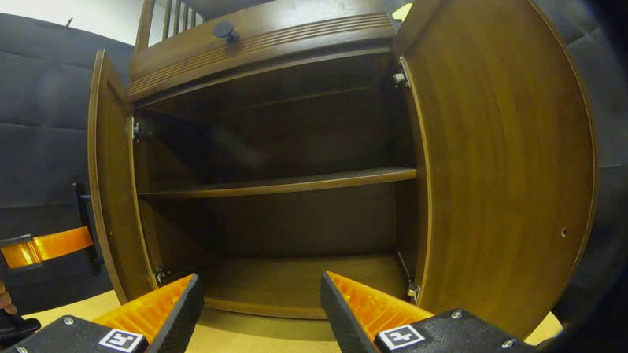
Locate the shoe cabinet and estimate the distance from the camera (meters).
Answer: [267, 134], 0.712 metres
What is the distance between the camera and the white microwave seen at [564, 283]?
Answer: not found
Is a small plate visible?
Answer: no
Seen from the camera, which is farther off, the spot at pixel [437, 108] or the spot at pixel [376, 54]?
Answer: the spot at pixel [376, 54]
